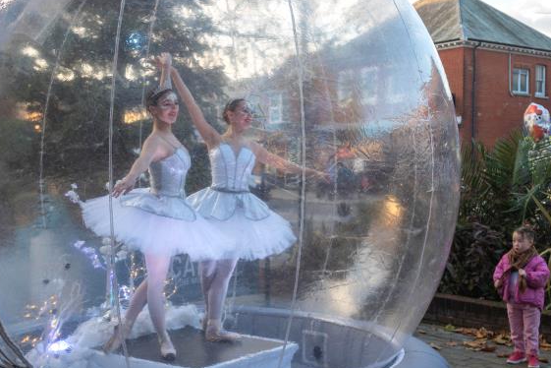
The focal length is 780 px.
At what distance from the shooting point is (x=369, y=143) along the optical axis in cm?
395

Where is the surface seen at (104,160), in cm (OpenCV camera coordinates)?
(-79, -11, 360)

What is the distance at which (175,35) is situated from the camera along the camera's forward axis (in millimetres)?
3660

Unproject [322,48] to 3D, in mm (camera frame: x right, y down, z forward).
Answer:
(234, -669, 3874)

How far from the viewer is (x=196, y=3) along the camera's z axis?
3.73 metres

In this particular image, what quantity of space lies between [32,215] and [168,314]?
0.81 metres

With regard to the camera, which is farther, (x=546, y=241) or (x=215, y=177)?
(x=546, y=241)

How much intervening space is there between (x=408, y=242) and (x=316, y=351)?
0.76m

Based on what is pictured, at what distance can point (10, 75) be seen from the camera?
12.7 feet

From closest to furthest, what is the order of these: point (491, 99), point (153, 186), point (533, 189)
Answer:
point (153, 186) < point (533, 189) < point (491, 99)

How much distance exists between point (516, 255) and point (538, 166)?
2.49 metres

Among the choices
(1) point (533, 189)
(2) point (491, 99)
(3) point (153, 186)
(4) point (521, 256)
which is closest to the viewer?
(3) point (153, 186)

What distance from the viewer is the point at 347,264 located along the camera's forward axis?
13.0 feet

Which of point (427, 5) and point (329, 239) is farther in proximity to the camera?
point (427, 5)

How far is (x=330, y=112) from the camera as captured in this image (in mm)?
3835

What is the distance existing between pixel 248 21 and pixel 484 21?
3130 centimetres

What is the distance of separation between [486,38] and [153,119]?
29.8 m

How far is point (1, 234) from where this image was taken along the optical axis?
3.83 meters

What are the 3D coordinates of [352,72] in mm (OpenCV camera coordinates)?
(390, -567, 3981)

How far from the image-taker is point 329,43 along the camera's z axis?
3.92m

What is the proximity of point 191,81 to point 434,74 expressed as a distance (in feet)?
5.25

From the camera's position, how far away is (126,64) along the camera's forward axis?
11.9 feet

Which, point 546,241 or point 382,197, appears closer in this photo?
point 382,197
